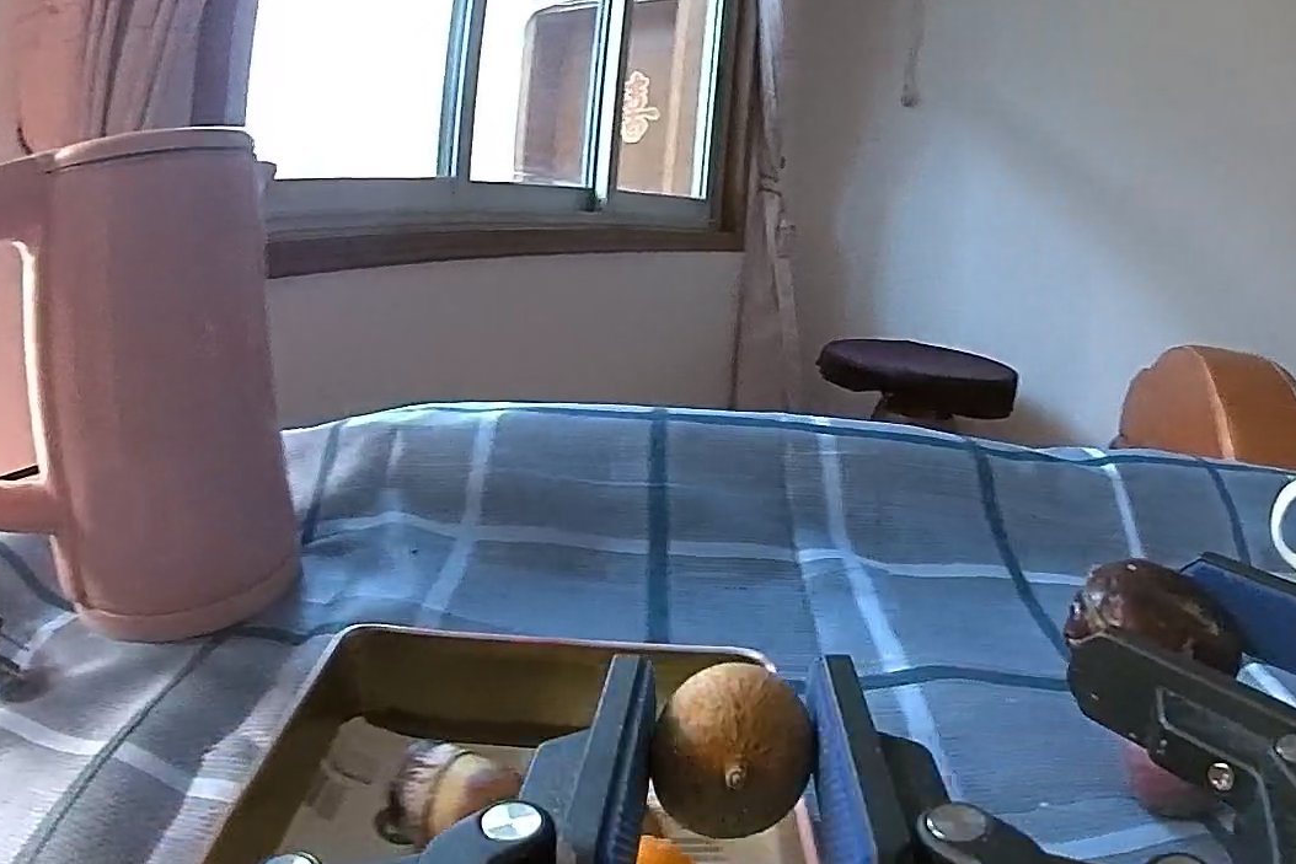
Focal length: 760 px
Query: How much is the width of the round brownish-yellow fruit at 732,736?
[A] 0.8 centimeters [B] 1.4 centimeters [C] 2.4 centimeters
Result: [C]
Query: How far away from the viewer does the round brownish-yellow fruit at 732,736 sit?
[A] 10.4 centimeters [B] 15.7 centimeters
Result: [A]
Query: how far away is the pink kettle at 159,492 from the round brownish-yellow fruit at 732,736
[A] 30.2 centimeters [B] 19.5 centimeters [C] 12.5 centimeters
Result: [A]
